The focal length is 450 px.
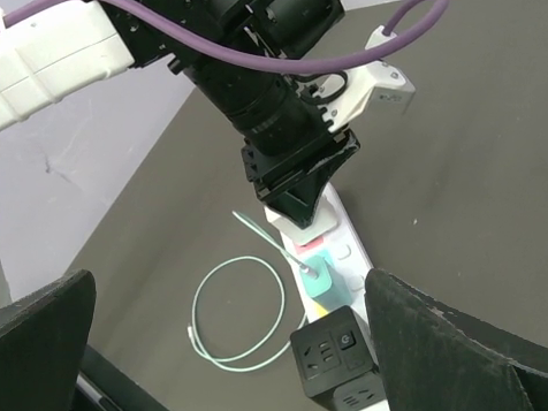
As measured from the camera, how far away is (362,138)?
2.002 feet

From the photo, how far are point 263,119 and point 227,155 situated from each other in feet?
1.289

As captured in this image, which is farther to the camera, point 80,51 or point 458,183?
point 458,183

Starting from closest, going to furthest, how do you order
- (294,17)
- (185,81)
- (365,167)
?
(294,17) < (365,167) < (185,81)

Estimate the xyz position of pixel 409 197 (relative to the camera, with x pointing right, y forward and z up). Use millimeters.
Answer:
(150, 516, 9)

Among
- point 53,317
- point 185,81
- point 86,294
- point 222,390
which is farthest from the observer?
point 185,81

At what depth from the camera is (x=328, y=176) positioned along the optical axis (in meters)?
0.416

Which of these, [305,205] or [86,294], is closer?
[86,294]

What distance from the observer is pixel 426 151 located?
0.543 metres

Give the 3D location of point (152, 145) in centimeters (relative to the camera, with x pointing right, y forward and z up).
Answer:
(-27.0, 98.8, 13.3)

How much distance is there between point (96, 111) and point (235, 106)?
635 mm

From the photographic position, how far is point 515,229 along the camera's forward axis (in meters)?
0.434

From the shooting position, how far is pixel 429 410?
0.100m

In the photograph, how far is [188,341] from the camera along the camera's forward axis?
555mm

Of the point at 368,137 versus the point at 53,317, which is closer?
the point at 53,317

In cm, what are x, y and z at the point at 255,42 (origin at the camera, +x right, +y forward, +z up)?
(-1.4, 33.6, 12.1)

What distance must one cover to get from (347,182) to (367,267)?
0.498ft

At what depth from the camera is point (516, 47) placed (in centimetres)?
56.7

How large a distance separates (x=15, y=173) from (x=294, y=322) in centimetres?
60.5

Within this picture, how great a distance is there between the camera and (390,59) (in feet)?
2.231

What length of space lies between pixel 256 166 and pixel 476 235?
224 millimetres

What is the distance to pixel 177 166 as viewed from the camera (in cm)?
81.3

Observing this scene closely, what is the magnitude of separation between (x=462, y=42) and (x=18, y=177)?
0.758 metres
